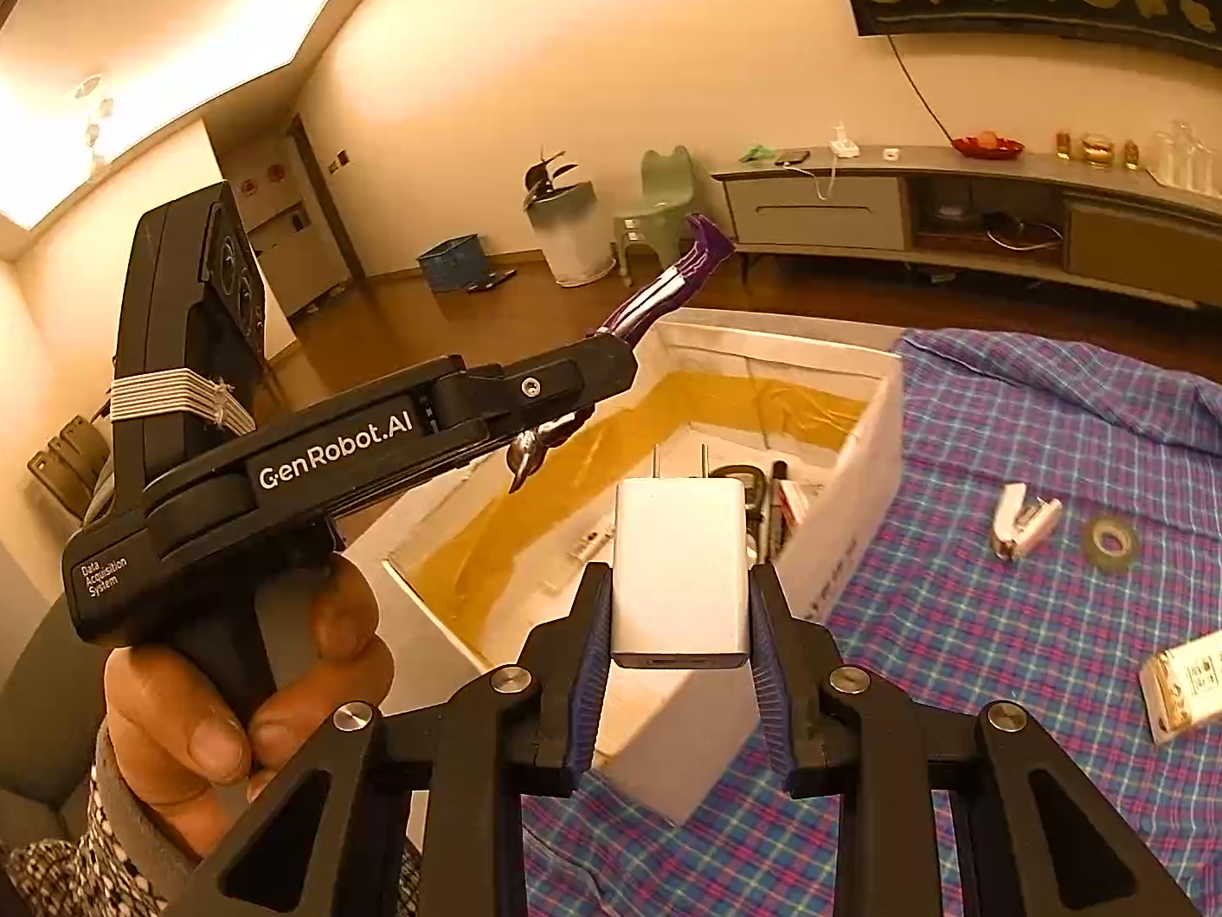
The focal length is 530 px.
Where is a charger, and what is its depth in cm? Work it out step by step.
Position in the image: (680, 605)
Endpoints: (613, 573), (746, 573)
Size in pixels = 746 - 613 = 133 px
Physical size ≈ 2.9 cm
Distance from the camera = focal length * physical size / size in pixels = 530 * 2.9 / 133 = 11.6 cm
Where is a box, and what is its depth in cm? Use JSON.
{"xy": [459, 563], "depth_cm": 35.8}
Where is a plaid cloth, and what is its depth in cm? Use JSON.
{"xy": [1079, 414], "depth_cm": 39.3}
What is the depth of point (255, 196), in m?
3.583
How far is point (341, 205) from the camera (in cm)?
394.0
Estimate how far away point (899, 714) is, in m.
0.064
